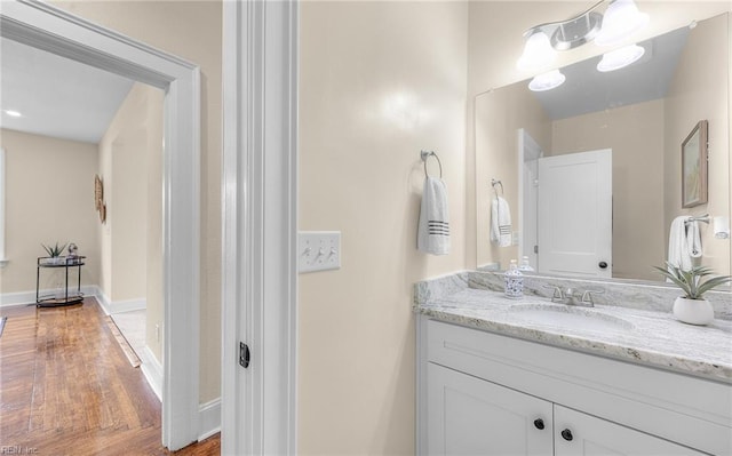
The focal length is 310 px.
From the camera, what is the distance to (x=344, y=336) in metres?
0.94

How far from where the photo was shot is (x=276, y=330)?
0.74 m

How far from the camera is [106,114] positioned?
3.75m

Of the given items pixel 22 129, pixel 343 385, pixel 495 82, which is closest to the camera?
pixel 343 385

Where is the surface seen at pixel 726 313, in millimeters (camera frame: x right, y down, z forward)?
(1250, 297, 1065)

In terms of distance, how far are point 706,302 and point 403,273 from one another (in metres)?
0.99

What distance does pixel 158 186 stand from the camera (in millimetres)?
2238

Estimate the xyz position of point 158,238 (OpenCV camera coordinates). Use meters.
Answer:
(-1.53, 0.08, 2.27)

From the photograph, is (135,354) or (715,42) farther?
(135,354)

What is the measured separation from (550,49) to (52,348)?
172 inches

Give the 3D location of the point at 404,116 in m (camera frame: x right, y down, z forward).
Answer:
(0.15, -0.43, 1.19)

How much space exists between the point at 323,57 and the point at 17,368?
336 centimetres

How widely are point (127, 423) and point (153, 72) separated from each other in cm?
194

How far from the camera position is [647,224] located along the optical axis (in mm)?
1248

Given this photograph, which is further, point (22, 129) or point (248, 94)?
point (22, 129)

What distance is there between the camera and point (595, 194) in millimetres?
1357

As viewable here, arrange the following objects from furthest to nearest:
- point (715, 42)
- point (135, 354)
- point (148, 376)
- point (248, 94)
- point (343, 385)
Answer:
point (135, 354) > point (148, 376) > point (715, 42) > point (343, 385) > point (248, 94)

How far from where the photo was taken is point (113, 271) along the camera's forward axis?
3.97m

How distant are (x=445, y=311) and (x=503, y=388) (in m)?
0.30

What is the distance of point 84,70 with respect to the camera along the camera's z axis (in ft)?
8.77

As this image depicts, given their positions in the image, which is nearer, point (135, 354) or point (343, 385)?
point (343, 385)

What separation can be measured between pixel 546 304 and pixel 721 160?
78 cm

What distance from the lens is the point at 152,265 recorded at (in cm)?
238
